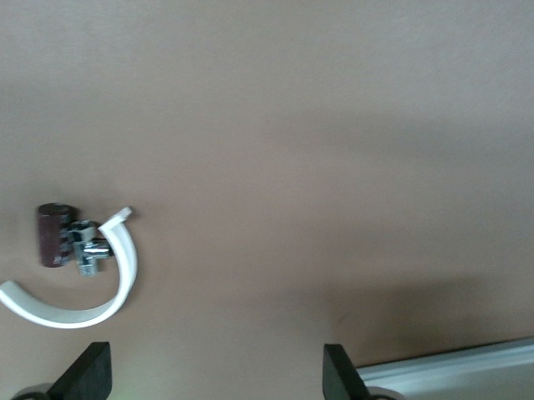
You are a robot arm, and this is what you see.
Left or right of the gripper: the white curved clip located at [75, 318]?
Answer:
Left
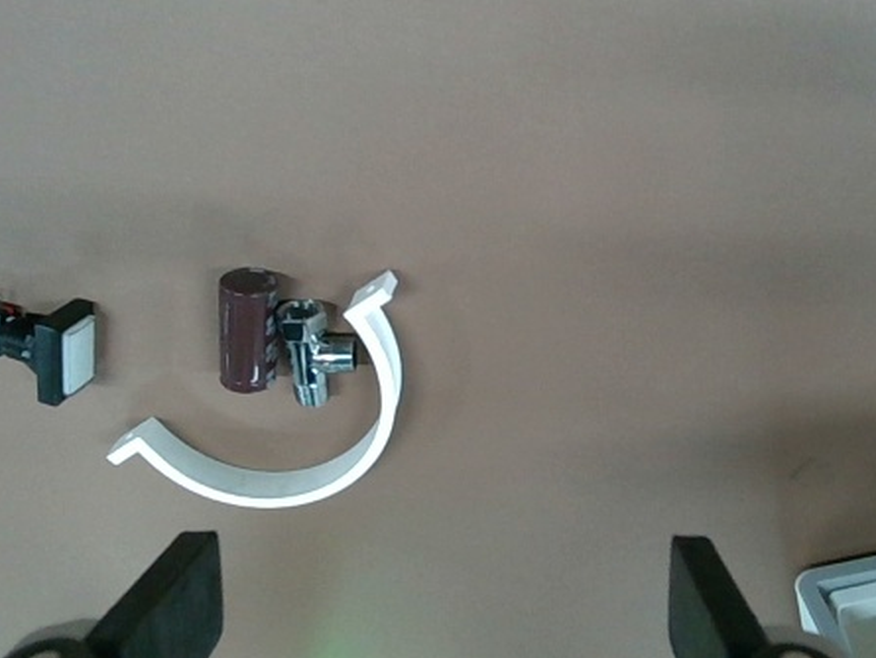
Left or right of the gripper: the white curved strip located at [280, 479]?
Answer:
Left
